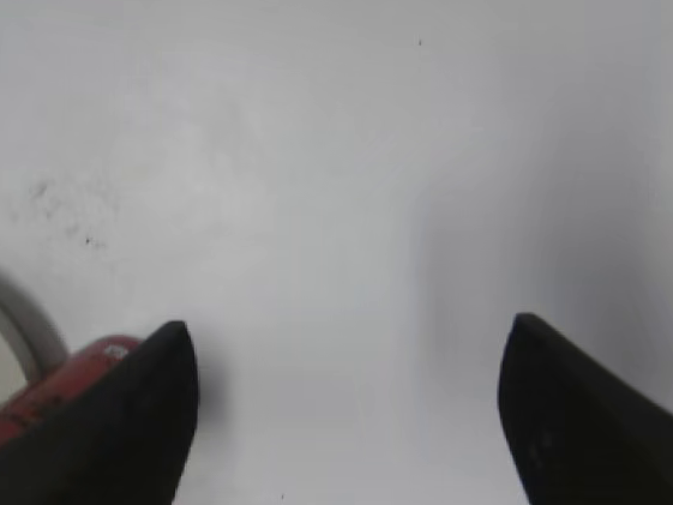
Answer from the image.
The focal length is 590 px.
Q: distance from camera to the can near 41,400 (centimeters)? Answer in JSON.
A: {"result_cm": 26}
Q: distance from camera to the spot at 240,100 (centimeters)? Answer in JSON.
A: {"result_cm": 32}
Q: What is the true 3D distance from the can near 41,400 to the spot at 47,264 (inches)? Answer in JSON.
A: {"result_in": 4}
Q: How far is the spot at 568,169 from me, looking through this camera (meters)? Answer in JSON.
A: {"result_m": 0.32}
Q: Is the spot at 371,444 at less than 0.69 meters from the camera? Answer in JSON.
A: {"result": true}
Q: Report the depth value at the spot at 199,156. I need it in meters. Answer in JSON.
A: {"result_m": 0.33}
